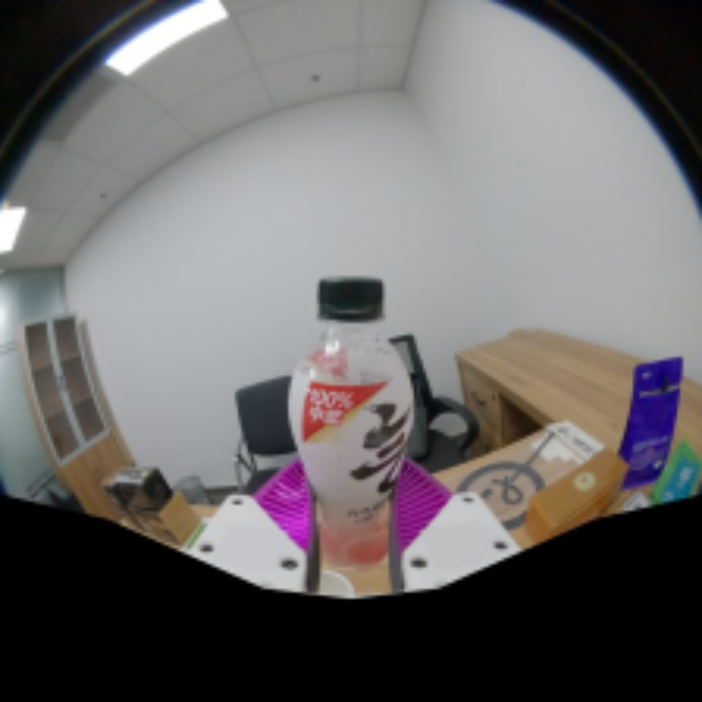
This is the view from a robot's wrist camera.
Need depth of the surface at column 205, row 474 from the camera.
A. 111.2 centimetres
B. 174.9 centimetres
B. 174.9 centimetres
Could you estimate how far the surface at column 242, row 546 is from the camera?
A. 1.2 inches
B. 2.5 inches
B. 2.5 inches
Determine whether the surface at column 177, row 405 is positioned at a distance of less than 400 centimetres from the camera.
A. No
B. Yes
B. Yes
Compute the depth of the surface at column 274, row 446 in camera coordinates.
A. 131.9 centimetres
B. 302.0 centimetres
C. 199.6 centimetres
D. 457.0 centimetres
A. 131.9 centimetres
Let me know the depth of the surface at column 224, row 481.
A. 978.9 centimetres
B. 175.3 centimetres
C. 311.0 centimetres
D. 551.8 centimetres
B. 175.3 centimetres
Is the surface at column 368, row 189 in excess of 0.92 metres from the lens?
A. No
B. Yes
B. Yes
